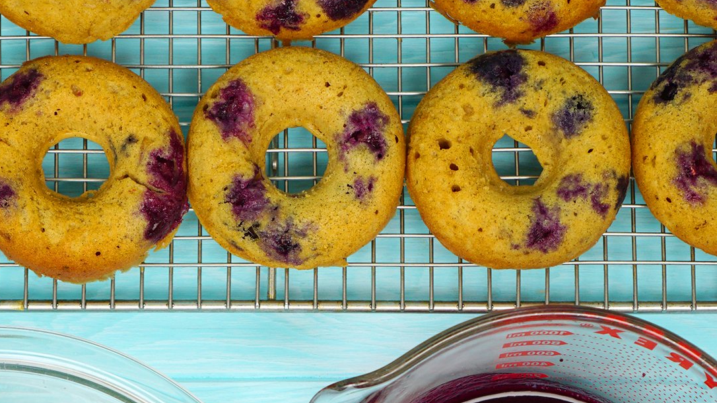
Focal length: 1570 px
The width of the blueberry donut at (x=538, y=125) is 80 millimeters.
Seen from the camera, the blueberry donut at (x=538, y=125) lies at a depth of 561 millimeters.
